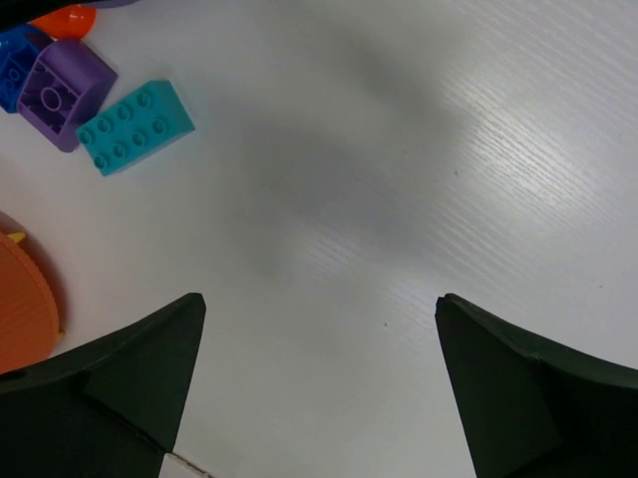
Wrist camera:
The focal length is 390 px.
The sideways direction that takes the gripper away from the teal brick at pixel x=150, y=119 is right.
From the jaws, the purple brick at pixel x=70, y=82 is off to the left as seen in the photo.
